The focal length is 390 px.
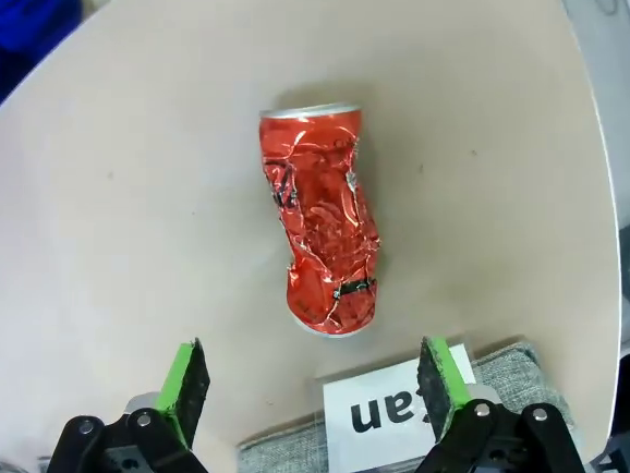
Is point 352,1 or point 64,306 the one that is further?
point 64,306

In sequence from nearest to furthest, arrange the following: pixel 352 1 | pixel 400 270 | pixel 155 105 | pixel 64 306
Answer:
1. pixel 352 1
2. pixel 155 105
3. pixel 400 270
4. pixel 64 306

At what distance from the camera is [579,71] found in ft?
0.626

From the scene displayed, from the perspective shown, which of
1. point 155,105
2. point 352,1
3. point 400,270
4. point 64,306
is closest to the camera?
point 352,1

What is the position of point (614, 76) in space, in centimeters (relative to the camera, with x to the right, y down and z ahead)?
(94.3, -50.7, 90.8)

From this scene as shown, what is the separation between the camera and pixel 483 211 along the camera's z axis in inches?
9.09

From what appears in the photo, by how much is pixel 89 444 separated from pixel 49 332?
290 millimetres

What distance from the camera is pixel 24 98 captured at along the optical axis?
0.215 metres

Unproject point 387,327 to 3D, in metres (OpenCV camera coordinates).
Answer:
(0.051, 0.063, 0.266)

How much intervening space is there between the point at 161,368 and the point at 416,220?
0.761ft

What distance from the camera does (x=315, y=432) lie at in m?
0.292

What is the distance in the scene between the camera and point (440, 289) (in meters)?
0.253

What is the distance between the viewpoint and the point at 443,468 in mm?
74

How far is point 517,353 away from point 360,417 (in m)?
0.123

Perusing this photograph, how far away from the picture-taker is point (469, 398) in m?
0.099

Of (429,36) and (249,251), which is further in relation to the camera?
(249,251)

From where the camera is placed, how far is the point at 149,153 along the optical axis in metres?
0.228

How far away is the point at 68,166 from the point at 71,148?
0.013 meters

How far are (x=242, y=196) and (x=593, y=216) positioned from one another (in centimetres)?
23.8

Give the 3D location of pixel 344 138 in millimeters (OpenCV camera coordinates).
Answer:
(14, -45, 177)

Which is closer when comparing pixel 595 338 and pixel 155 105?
pixel 155 105

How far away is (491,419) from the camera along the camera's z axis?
0.290ft

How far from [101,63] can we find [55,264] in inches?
6.33
